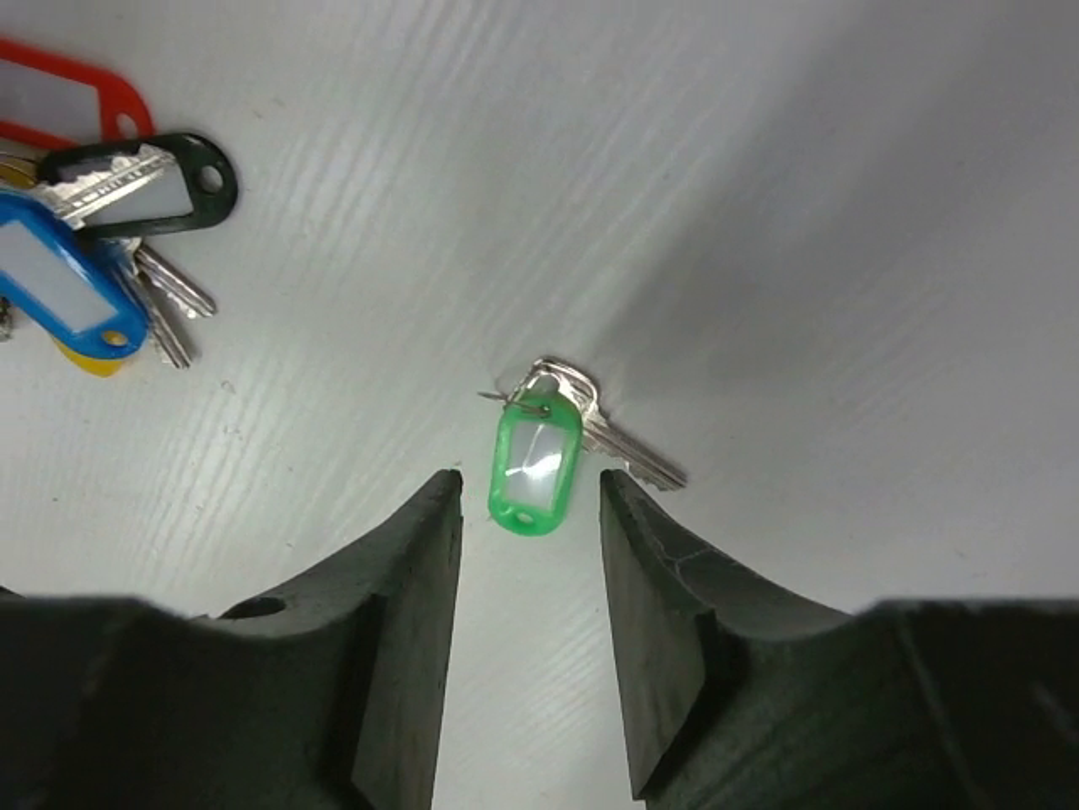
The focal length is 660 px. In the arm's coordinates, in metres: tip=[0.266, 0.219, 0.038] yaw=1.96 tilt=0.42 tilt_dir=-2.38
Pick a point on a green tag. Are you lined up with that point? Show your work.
Green tag: pixel (536, 446)
Where the gripper would land: (546, 429)
Error right in the image ≈ -0.002 m
Error up in the image ≈ -0.006 m
Image right, in the arm's axes = (cos(yaw), sin(yaw)) = (cos(1.96), sin(1.96)) = (-0.379, 0.925)
Image up, in the arm's axes = (-sin(yaw), cos(yaw)) = (-0.925, -0.379)
Move = error right × image right + error up × image up = -0.002 × (-0.379, 0.925) + (-0.006) × (-0.925, -0.379) = (0.006, 0.000) m
Goal = tip + move = (0.266, 0.219) + (0.006, 0.000) = (0.272, 0.219) m
Length of the move = √(0.006² + 0.000²) = 0.006 m
Lined up (within 0.02 m)? 0.006 < 0.02, so yes
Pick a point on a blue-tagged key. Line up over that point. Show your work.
Blue-tagged key: pixel (69, 291)
Where the gripper would land: (546, 429)
Error right in the image ≈ -0.119 m
Error up in the image ≈ 0.034 m
Image right, in the arm's axes = (cos(yaw), sin(yaw)) = (cos(1.96), sin(1.96)) = (-0.379, 0.925)
Image up, in the arm's axes = (-sin(yaw), cos(yaw)) = (-0.925, -0.379)
Move = error right × image right + error up × image up = -0.119 × (-0.379, 0.925) + 0.034 × (-0.925, -0.379) = (0.014, -0.123) m
Goal = tip + move = (0.266, 0.219) + (0.014, -0.123) = (0.280, 0.096) m
Length of the move = √(0.014² + (-0.123)²) = 0.124 m
Already lined up (within 0.02 m)? 0.124 ≥ 0.02, so no
